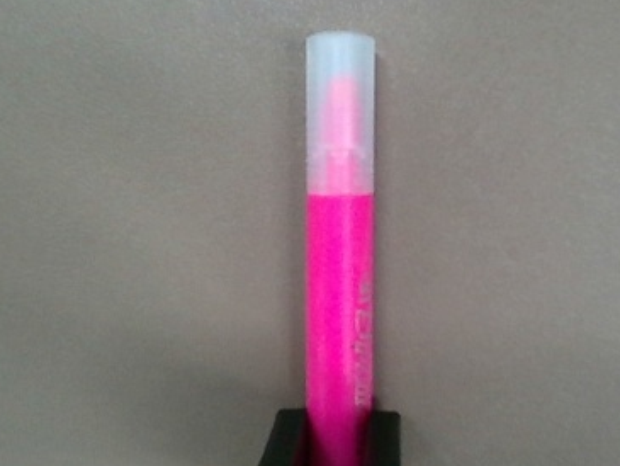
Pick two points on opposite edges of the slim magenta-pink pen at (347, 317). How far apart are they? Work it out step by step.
True size ≈ 1.5 cm
Opposite edges: (306, 317), (372, 318)
Size in the image = √((372 − 306)² + (318 − 317)²) = 66 px
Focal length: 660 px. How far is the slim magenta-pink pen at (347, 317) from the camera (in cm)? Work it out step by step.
Depth = focal length × true size / size in the image = 660 × 1.5 / 66 = 15.0 cm
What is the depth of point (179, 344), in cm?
16.1
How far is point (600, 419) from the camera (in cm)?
16.4
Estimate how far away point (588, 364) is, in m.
0.16
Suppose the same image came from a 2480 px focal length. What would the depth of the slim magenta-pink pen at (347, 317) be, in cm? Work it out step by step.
Depth = focal length × true size / size in the image = 2480 × 1.5 / 66 = 56.4 cm
